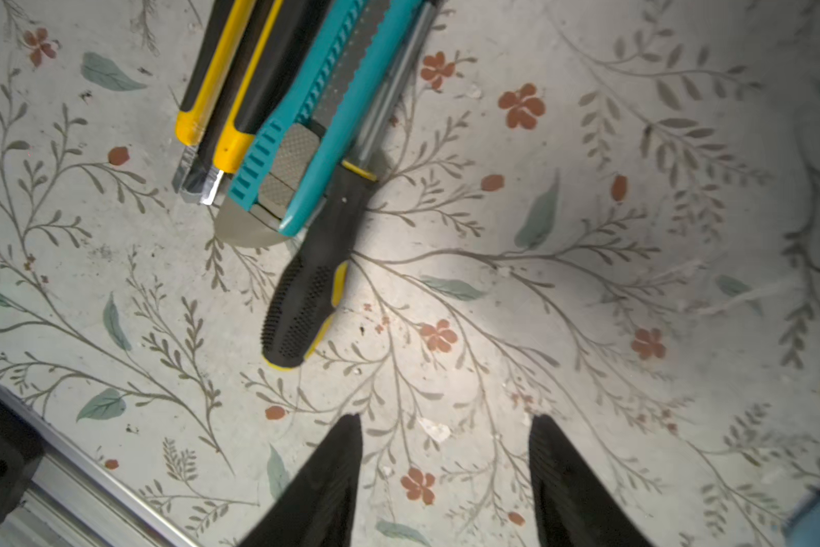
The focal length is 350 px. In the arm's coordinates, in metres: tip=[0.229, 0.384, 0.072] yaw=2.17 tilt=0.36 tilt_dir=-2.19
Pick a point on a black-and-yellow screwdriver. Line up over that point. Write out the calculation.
Black-and-yellow screwdriver: pixel (312, 279)
Going straight down, the gripper lands at: (460, 340)
Offset right in the image ≈ -0.055 m
Offset up in the image ≈ 0.031 m
Image right, in the arm's axes = (cos(yaw), sin(yaw)) = (cos(2.17), sin(2.17)) = (-0.564, 0.826)
Image up, in the arm's axes = (-sin(yaw), cos(yaw)) = (-0.826, -0.564)
Move = offset right · image right + offset up · image up = -0.055 · (-0.564, 0.826) + 0.031 · (-0.826, -0.564) = (0.005, -0.063) m
New position = tip + move = (0.229, 0.384) + (0.005, -0.063) = (0.234, 0.321) m
Length of the move = √(0.005² + (-0.063)²) = 0.063 m
Lined up before moving (within 0.02 m)? 0.063 ≥ 0.02, so no
